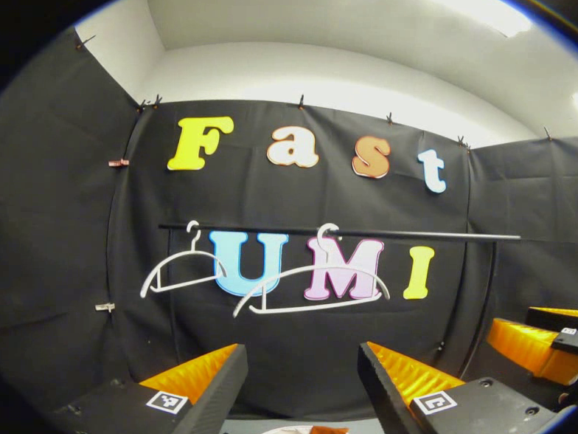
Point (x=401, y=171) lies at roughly 105.1 centimetres from the camera.
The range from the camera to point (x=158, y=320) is 84.4 centimetres.
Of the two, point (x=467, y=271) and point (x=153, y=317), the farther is point (x=467, y=271).
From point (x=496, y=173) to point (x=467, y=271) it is 65.4 centimetres.
